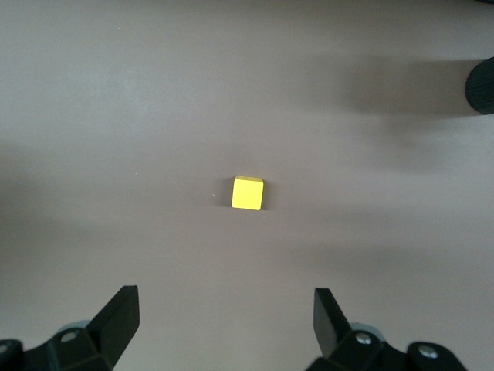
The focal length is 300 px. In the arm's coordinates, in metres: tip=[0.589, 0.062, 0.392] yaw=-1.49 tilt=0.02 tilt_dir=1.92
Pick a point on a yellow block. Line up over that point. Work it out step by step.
Yellow block: pixel (248, 188)
Spot straight below the gripper: (245, 196)
Gap right in the picture ≈ 0.005 m
Gap up in the picture ≈ 0.013 m
Picture right, in the arm's axes = (cos(yaw), sin(yaw)) = (cos(-1.49), sin(-1.49)) = (0.081, -0.997)
Picture up, in the arm's axes = (-sin(yaw), cos(yaw)) = (0.997, 0.081)
Move = gap right × picture right + gap up × picture up = 0.005 × (0.081, -0.997) + 0.013 × (0.997, 0.081) = (0.013, -0.004) m
Target = tip + move = (0.589, 0.062) + (0.013, -0.004) = (0.602, 0.058) m
Distance to move = √(0.013² + (-0.004)²) = 0.014 m
Lined up to begin with (within 0.02 m)? 0.014 < 0.02, so yes
